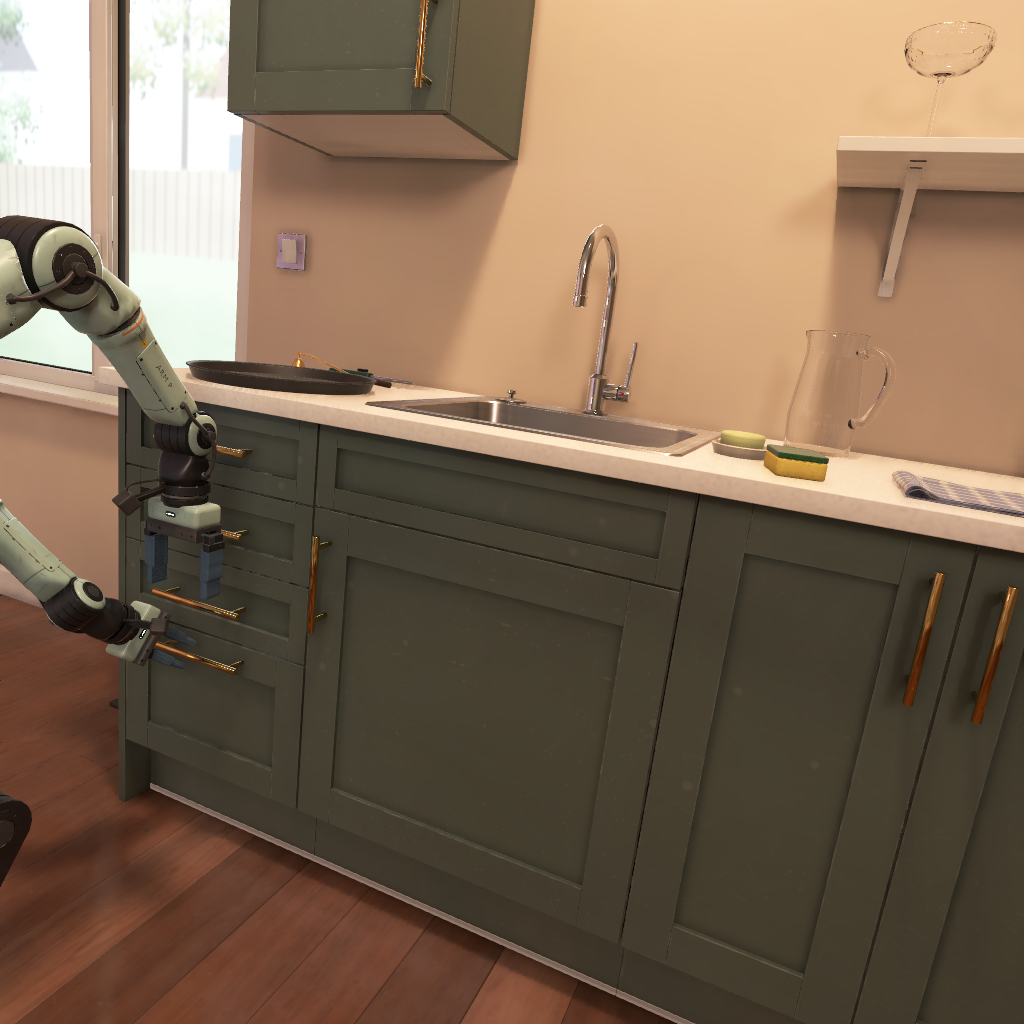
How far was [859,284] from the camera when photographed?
4.591 feet

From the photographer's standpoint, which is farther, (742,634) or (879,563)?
(742,634)

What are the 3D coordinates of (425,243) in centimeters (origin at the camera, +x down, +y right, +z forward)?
(-62.3, -20.1, 173.7)

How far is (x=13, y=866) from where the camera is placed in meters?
1.376

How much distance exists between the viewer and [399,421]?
1121 millimetres

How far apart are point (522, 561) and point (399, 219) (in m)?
1.026

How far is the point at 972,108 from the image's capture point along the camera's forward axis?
4.228ft

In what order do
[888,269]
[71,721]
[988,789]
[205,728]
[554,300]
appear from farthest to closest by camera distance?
[71,721] > [554,300] > [205,728] > [888,269] > [988,789]

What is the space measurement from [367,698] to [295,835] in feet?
1.382

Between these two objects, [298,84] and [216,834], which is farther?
[216,834]

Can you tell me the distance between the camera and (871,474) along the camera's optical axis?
1128 millimetres

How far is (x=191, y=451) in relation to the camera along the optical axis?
1.042 meters

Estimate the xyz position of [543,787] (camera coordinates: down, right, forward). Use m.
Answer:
(0.434, 0.050, 1.180)

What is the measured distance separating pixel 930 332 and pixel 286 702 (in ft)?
4.437

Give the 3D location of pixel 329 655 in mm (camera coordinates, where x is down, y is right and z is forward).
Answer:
(249, -317, 1299)

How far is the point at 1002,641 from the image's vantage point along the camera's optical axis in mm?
850

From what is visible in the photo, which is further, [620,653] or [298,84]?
[298,84]

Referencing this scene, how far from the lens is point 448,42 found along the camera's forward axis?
1296mm

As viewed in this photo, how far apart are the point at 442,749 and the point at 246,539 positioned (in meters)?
0.509

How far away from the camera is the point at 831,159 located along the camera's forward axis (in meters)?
1.385

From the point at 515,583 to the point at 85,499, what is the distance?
1804 mm

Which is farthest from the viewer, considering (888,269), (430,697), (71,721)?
(71,721)

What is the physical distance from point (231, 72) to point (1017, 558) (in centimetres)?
159.1
